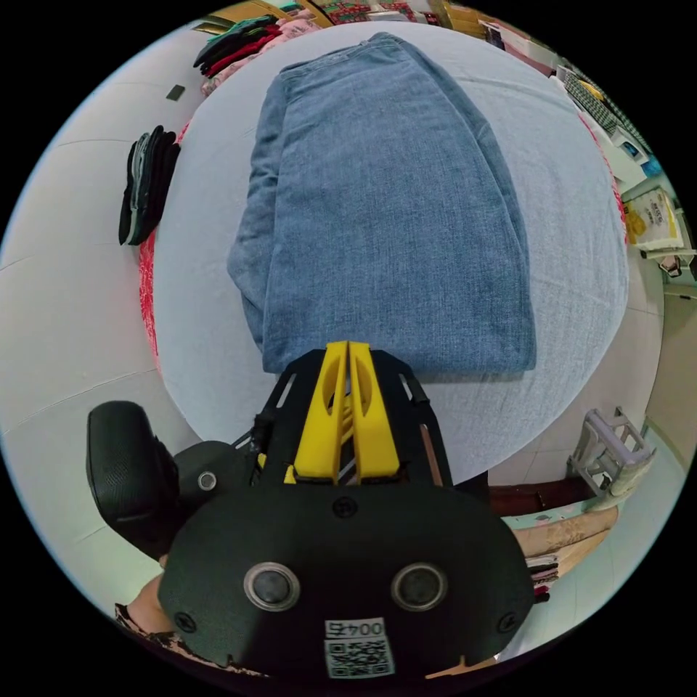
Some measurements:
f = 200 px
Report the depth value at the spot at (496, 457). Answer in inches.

About 7.6 in.

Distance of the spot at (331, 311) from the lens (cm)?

Close to 20.4 cm.

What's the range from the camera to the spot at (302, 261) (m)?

0.208 m from the camera.

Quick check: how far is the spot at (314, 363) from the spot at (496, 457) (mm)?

Close to 252 mm.

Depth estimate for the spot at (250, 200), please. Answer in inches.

About 8.1 in.

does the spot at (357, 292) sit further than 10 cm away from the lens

Yes

